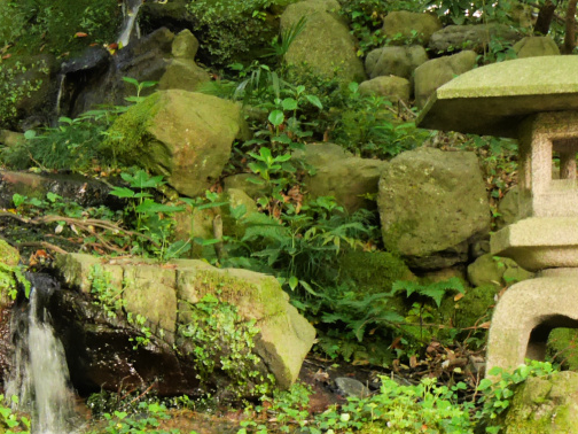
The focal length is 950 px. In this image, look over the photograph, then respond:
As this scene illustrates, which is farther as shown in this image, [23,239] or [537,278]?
[23,239]

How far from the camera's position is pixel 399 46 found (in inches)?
538

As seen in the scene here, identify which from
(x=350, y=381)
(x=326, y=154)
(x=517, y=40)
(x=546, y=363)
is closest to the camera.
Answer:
(x=546, y=363)

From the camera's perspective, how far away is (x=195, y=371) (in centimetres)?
718

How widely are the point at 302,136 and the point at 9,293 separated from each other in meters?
4.73

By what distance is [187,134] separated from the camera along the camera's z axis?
9906 mm

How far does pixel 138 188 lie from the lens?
9.65 metres

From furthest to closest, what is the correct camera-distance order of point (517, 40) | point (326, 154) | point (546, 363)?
point (517, 40) > point (326, 154) > point (546, 363)

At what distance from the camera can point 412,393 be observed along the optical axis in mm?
5917

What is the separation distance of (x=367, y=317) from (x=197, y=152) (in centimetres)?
249

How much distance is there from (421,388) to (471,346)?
3.28 metres

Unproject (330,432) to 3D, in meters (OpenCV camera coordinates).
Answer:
(0.26, 1.32, 5.78)

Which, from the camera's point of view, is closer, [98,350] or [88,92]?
[98,350]

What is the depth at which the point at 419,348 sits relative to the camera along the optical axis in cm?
923

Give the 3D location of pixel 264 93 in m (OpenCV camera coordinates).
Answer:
(-0.28, -1.47, 11.65)

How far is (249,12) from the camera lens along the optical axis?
44.9 feet

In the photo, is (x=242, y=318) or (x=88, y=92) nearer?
(x=242, y=318)

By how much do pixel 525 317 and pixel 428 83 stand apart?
6.54 metres

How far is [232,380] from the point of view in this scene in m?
7.19

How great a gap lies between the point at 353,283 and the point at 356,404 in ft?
12.1

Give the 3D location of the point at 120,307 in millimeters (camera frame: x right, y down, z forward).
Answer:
(-1253, 678, 7203)

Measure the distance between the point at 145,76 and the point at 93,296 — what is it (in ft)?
21.3

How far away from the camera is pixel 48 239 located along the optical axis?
878 centimetres
